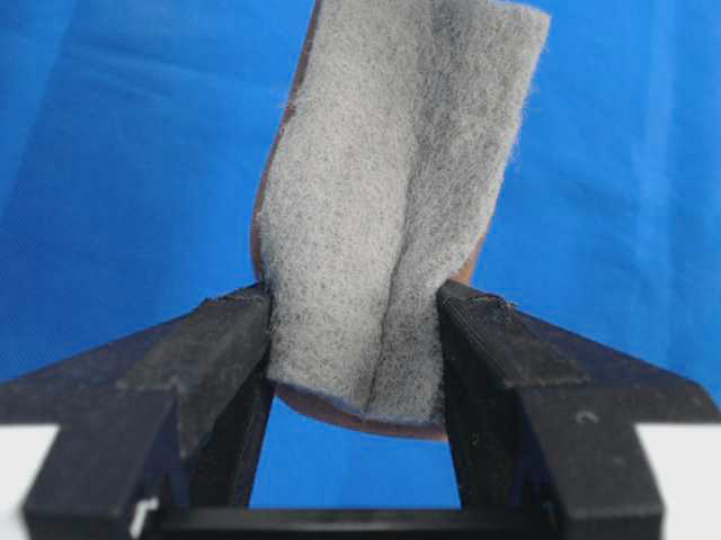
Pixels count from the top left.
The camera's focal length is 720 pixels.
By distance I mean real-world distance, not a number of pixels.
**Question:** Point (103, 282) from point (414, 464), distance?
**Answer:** 13.9 cm

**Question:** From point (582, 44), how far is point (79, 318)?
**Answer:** 24.9 cm

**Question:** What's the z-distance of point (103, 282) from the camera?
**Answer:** 28.0 cm

